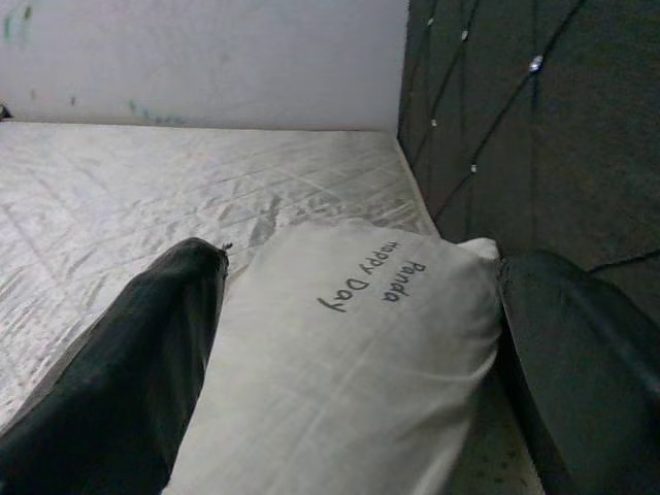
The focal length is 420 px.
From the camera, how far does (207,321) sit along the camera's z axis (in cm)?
8.8

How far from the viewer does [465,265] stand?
495 millimetres

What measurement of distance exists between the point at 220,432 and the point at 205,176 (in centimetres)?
81.6

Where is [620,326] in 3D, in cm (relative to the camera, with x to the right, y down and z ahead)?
(4.6, 1.3, 6.7)

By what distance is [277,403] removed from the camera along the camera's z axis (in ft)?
1.037

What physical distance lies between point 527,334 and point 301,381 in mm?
266

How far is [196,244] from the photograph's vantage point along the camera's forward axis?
9.0 centimetres

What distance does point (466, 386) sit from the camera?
1.249 ft

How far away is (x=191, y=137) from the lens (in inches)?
49.12

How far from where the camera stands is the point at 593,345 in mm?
69

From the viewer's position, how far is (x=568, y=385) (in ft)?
0.249

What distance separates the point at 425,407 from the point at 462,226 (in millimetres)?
401

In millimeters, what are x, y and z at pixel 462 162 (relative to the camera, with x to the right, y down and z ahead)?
(216, -131, 684)

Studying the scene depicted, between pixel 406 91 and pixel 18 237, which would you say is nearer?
pixel 18 237

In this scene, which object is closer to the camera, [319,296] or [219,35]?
[319,296]

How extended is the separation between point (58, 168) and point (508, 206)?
1.055 m

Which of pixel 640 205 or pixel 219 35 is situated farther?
pixel 219 35
